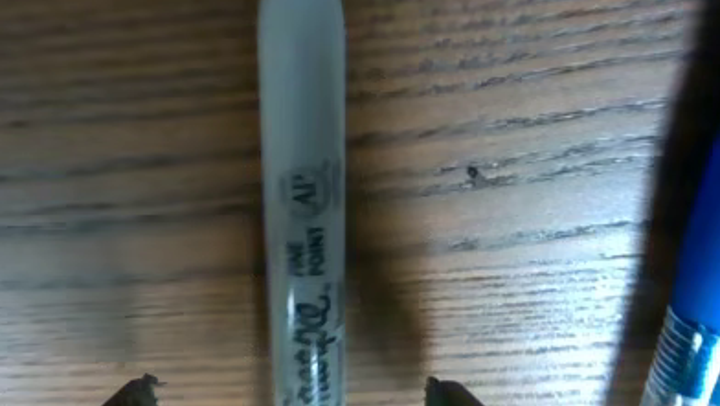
What is the depth value of the point at (74, 203) (millimetres)?
Answer:
92 mm
Estimate the camera's range to the point at (467, 197). (Unit: millimetres)
Answer:
92 mm
Could you check if the point at (386, 6) is closer to the camera than 44 mm?
Answer:
no
I'm wondering how far the point at (386, 6) is from the point at (467, 197). (Unit: millimetres)
Answer:
31 mm
how far away is the point at (480, 6) from the camera in this shot
(Unit: millimetres)
Answer:
81 mm
